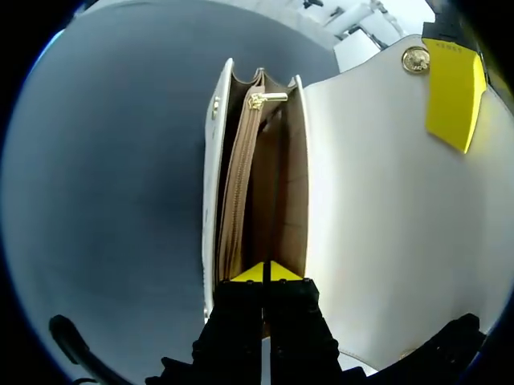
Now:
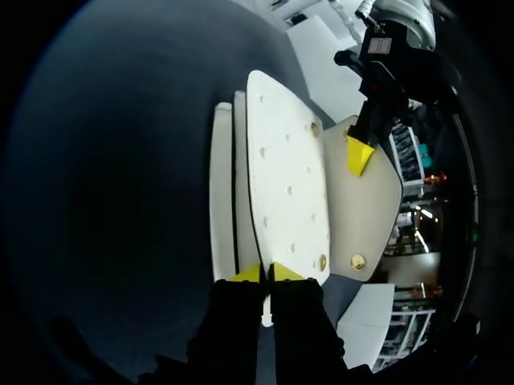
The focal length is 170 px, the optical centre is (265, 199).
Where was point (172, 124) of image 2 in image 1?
[192, 152]
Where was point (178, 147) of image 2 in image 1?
[195, 171]
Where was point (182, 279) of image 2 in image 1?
[179, 262]
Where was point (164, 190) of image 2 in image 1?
[179, 200]
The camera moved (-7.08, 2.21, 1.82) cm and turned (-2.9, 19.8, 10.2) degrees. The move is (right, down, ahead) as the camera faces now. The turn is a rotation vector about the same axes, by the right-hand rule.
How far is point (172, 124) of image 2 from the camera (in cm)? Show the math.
Same point in image 1: (192, 152)
Lens distortion: too large to triangulate
Estimated depth ~ 12.0 cm
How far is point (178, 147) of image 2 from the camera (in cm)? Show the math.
Same point in image 1: (195, 171)
Lens distortion: too large to triangulate
Estimated depth ~ 12.4 cm
